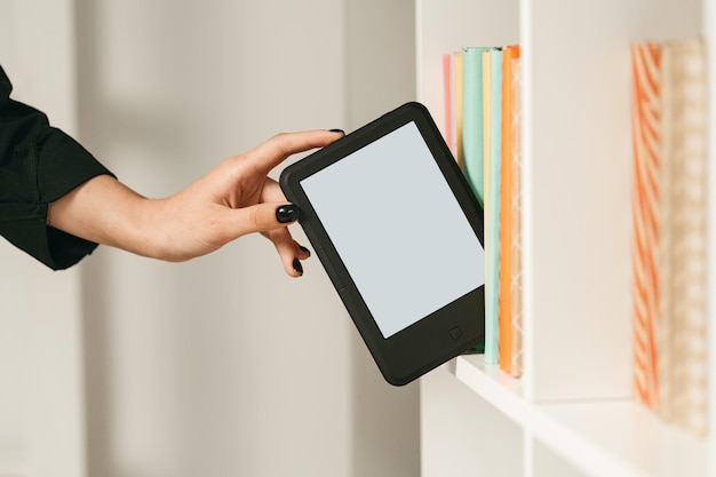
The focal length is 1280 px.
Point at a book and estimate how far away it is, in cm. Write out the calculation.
Location: (682, 238)
Opposite edges: (682, 42), (685, 427)
Apparent size = √((685 - 682)² + (427 - 42)²) = 385 px
Actual size ≈ 20.4 cm
Depth = focal length · actual size / apparent size = 1280 · 20.4 / 385 = 67.8 cm
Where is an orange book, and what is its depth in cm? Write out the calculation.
Location: (645, 217)
Opposite edges: (645, 46), (645, 403)
Apparent size = 403 - 46 = 357 px
Actual size ≈ 19.9 cm
Depth = focal length · actual size / apparent size = 1280 · 19.9 / 357 = 71.4 cm
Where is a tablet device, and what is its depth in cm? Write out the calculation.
Location: (396, 240)
Opposite edges: (362, 128), (437, 364)
Apparent size = √((437 - 362)² + (364 - 128)²) = 248 px
Actual size ≈ 17.4 cm
Depth = focal length · actual size / apparent size = 1280 · 17.4 / 248 = 89.8 cm
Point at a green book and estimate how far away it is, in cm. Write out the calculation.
Location: (494, 209)
Opposite edges: (490, 363), (496, 49)
Apparent size = √((496 - 490)² + (363 - 49)²) = 314 px
Actual size ≈ 20.9 cm
Depth = focal length · actual size / apparent size = 1280 · 20.9 / 314 = 85.2 cm
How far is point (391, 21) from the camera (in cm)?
126.5
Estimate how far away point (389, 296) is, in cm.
89.3
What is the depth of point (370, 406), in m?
1.284
